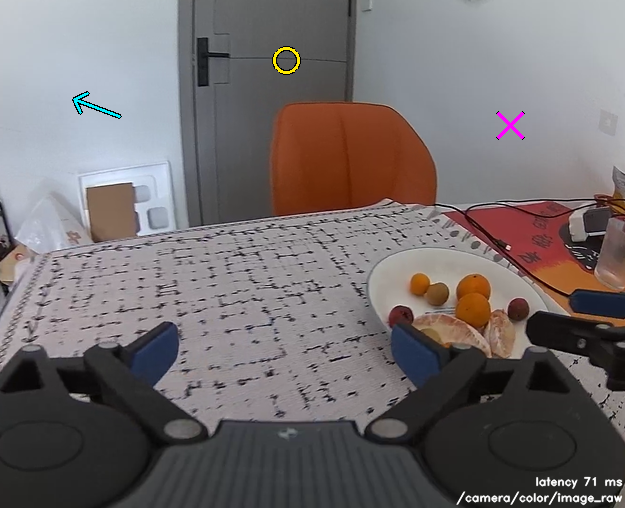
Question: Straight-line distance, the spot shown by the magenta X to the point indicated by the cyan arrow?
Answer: 175.1 centimetres

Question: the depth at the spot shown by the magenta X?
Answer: 91.4 centimetres

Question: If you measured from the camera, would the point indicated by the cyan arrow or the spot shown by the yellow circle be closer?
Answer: the point indicated by the cyan arrow

